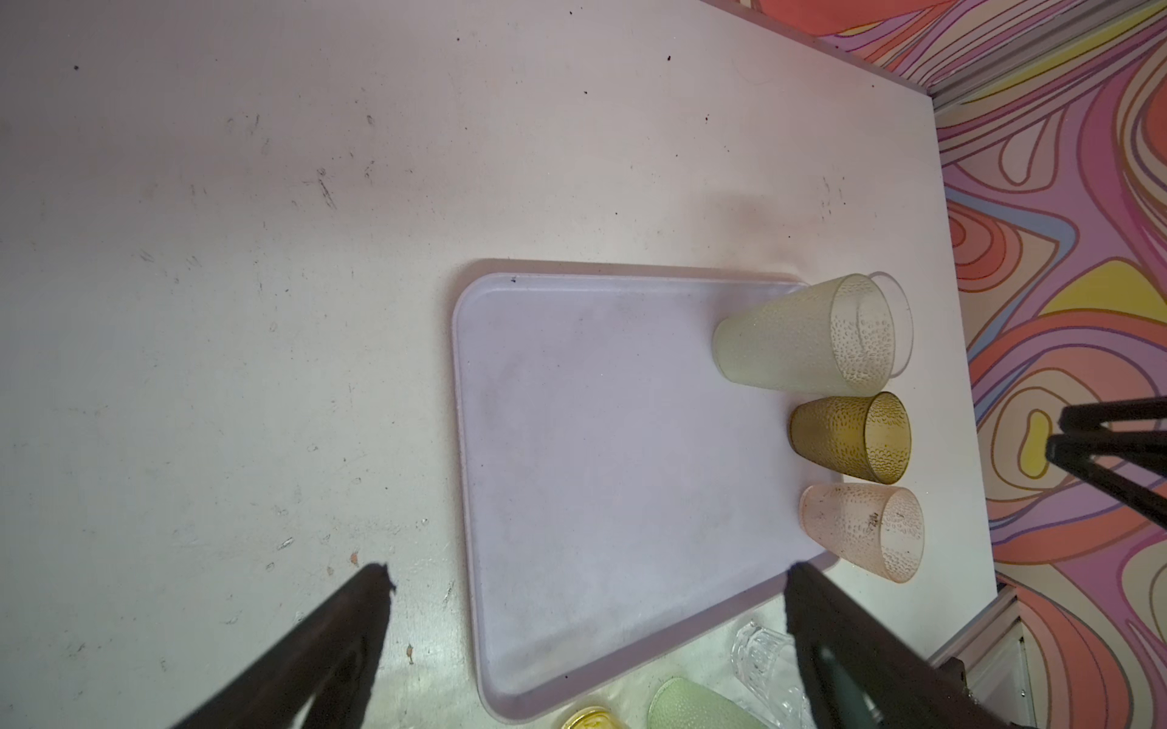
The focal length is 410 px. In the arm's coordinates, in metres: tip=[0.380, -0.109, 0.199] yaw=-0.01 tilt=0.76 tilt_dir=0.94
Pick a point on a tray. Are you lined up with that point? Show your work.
Tray: pixel (634, 474)
Where the gripper would land if lowered straight down: (444, 480)
Gap right in the image ≈ 0.141 m
Gap up in the image ≈ -0.006 m
Image right, in the arm's axes = (cos(yaw), sin(yaw)) = (cos(-0.01), sin(-0.01)) = (1.000, -0.010)
Image up, in the arm's axes = (-sin(yaw), cos(yaw)) = (0.010, 1.000)
Move = gap right × image right + gap up × image up = 0.141 × (1.000, -0.010) + (-0.006) × (0.010, 1.000) = (0.141, -0.007) m
New position = tip + move = (0.380, -0.109) + (0.141, -0.007) = (0.521, -0.116) m
Distance to move = √(0.141² + (-0.007)²) = 0.141 m
Lined up (within 0.02 m)? 0.141 ≥ 0.02, so no
